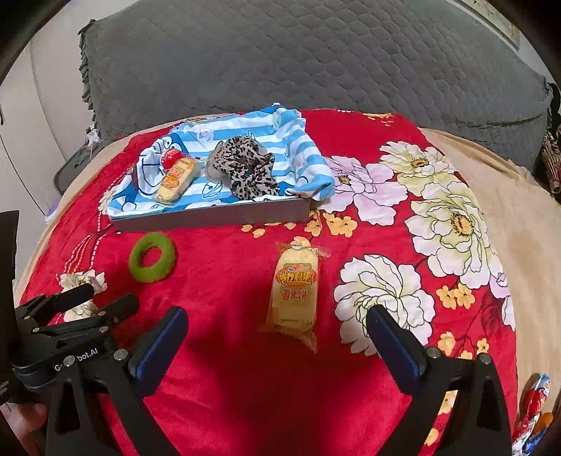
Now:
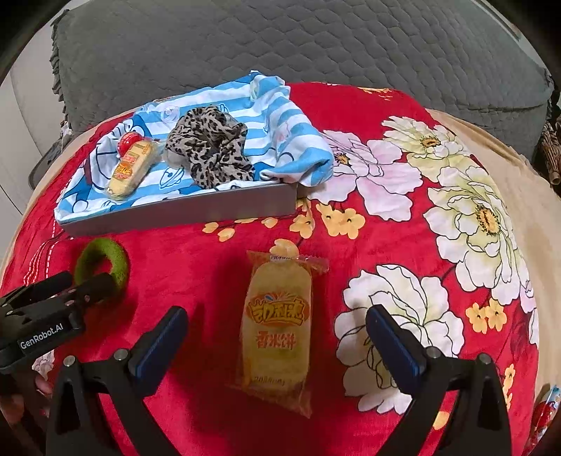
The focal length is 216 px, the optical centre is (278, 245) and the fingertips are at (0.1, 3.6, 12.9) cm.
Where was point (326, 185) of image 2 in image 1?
[330, 199]
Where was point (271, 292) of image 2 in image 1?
[292, 266]
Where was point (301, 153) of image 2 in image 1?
[313, 177]
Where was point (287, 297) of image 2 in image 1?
[302, 268]
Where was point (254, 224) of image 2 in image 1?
[279, 226]
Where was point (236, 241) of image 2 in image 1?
[266, 238]
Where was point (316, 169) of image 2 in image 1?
[323, 188]
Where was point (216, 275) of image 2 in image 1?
[252, 259]
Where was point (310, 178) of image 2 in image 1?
[318, 194]
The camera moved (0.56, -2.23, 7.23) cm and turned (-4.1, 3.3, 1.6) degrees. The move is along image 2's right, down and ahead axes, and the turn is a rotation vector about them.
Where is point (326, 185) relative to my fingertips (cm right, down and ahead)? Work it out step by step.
Same point in image 1: (330, 199)
Lens distortion: too large to triangulate
Depth by eye ≈ 18.4 cm
Right of the camera ≈ 4.2 cm
Down from the camera ≈ -5.4 cm
From the fingertips = (right, down, depth) − fingertips = (4.2, -5.4, 18.4) − (0.1, 3.6, 12.9) = (4.1, -9.0, 5.5) cm
If I closed now, would that point be between the fingertips? no
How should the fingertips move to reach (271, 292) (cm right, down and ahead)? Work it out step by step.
Same point in image 1: (292, 266)
Lens distortion: small
Without the rotation = (292, 266) rotated by (4.1, -3.3, -1.6) degrees = (280, 250)
Parallax in y = 250 − 292 = -42 px
Pixels from centre = 250 − 245 = 5 px
Depth = (focal length × move down − pixels from centre × move ahead) / parallax = (216 × (-2.23) − 5 × 7.23) / (-42) = (-481.68 − 36.15) / (-42) = -517.83 / (-42) = 12.3 cm
Right of the camera = (x − centre x) × depth / focal length = (271 − 278) × 12.3 / 216 = -0.4 cm
Down from the camera = (y − centre y) × depth / focal length = (292 − 245) × 12.3 / 216 = 2.7 cm
From the fingertips = (right, down, depth) − fingertips = (-0.4, 2.7, 12.3) − (0.1, 3.6, 12.9) = (-0.5, -0.9, -0.6) cm
If I closed now, would that point be between the fingertips? maybe
